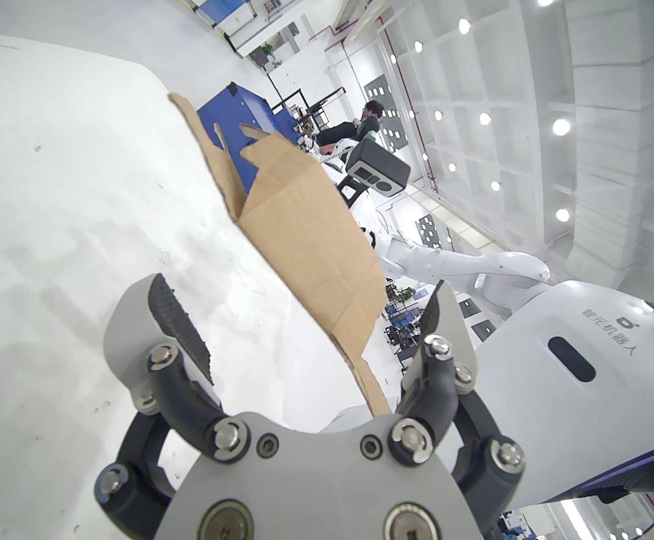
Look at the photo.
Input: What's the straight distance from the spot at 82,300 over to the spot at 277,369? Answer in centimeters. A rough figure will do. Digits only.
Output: 30
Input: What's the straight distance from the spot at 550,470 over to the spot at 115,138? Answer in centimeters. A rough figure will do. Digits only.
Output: 74
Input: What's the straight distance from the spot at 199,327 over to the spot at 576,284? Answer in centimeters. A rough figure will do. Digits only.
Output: 58
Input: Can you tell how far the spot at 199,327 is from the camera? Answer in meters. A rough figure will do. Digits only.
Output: 0.32
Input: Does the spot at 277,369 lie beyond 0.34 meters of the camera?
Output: yes
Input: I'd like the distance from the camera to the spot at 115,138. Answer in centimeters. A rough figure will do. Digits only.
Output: 33
